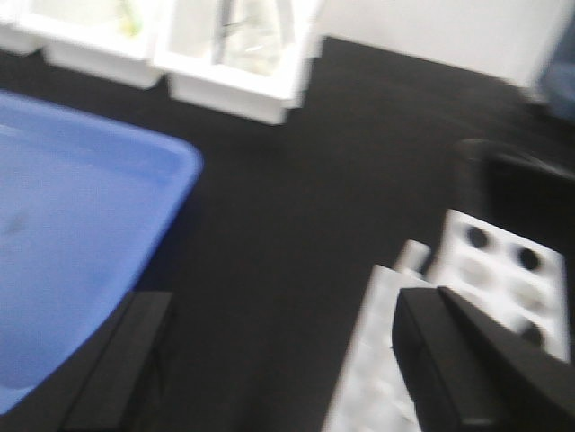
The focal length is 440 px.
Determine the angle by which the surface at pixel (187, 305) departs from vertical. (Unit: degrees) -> 90
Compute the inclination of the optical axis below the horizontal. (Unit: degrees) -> 47
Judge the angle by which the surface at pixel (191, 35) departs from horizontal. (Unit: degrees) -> 81
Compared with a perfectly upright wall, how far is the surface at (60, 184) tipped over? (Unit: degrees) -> 88
